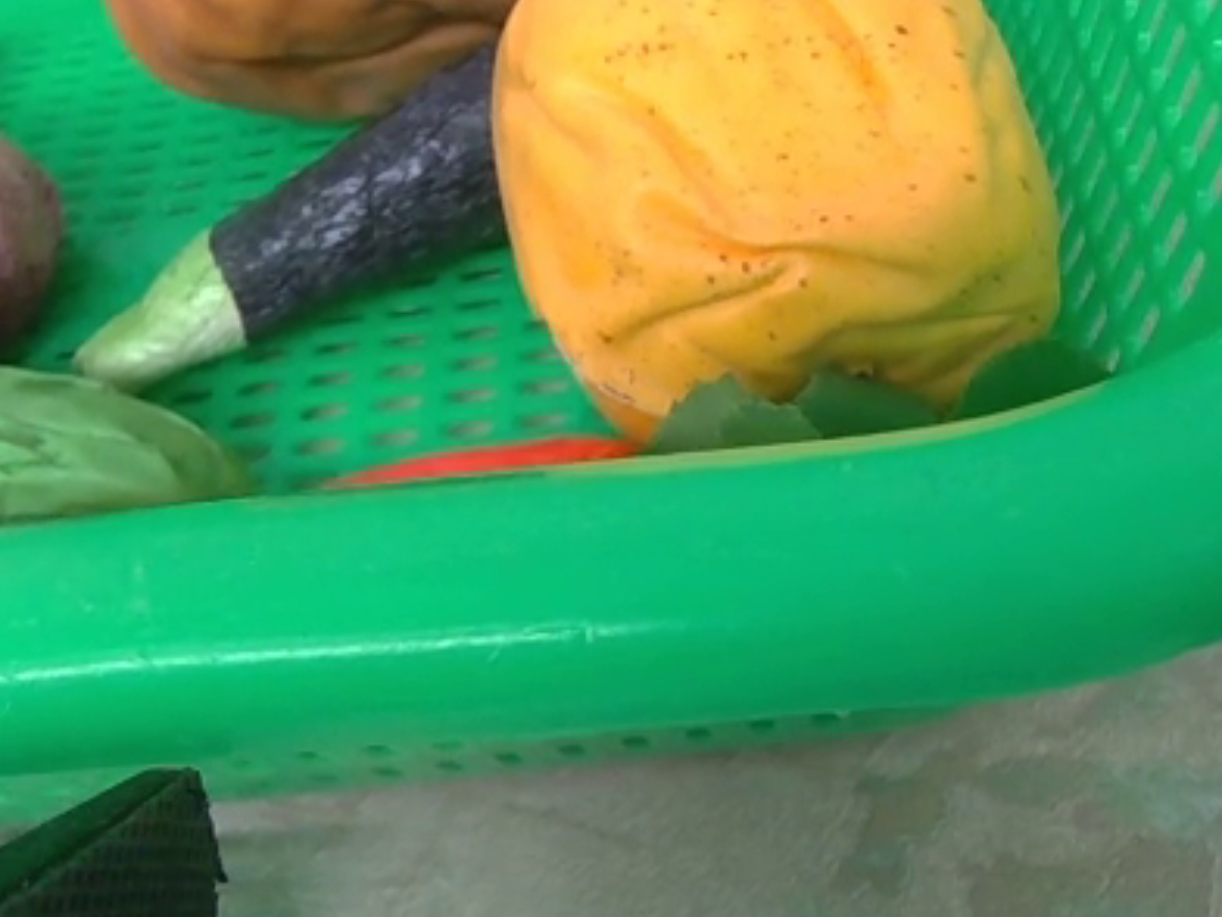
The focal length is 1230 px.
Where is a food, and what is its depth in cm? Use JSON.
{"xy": [768, 126], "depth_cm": 13.5}
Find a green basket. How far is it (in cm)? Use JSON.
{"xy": [1111, 519], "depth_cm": 7.5}
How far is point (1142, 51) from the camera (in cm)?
15.9
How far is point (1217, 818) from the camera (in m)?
0.149
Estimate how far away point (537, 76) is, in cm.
14.4
